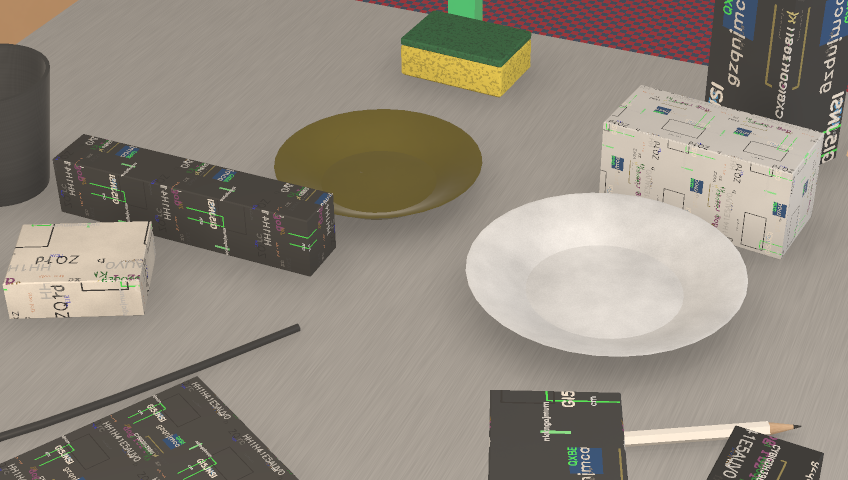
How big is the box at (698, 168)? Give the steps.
True size ≈ 14.8 cm
Endpoints: (602, 143), (813, 199)
Size in pixels = √((813 - 602)² + (199 - 143)²) = 218 px
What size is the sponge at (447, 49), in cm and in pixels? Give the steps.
True size ≈ 10.7 cm
Endpoints: (401, 39), (529, 67)
Size in pixels = √((529 - 401)² + (67 - 39)²) = 131 px
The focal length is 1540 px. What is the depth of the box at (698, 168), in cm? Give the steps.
Distance = focal length · true size / size in pixels = 1540 · 14.8 / 218 = 104.6 cm
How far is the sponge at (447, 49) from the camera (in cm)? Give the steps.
Distance = focal length · true size / size in pixels = 1540 · 10.7 / 131 = 125.8 cm
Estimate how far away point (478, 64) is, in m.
1.21
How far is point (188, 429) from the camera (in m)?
0.83
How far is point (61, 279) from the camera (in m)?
0.98
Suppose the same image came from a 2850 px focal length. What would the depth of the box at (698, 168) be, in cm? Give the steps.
Distance = focal length · true size / size in pixels = 2850 · 14.8 / 218 = 193.5 cm
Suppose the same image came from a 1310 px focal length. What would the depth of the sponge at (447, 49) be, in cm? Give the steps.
Distance = focal length · true size / size in pixels = 1310 · 10.7 / 131 = 107.0 cm
